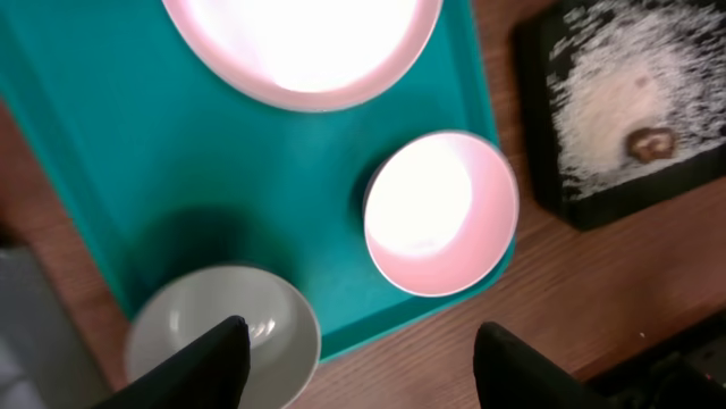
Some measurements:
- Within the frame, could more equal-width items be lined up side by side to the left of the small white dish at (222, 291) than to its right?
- No
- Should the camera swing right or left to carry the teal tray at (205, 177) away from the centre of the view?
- Right
